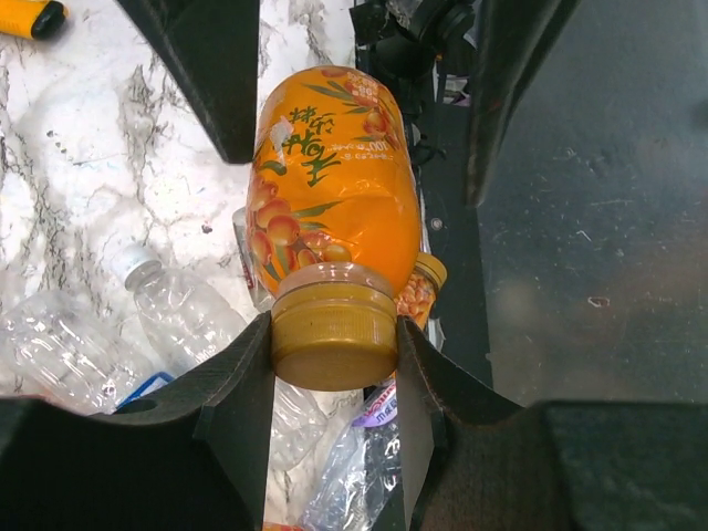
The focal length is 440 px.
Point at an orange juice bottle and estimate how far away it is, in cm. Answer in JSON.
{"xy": [333, 216], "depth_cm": 13.4}
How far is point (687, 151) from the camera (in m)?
0.54
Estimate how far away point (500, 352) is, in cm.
42.3
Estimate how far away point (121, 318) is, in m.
0.35
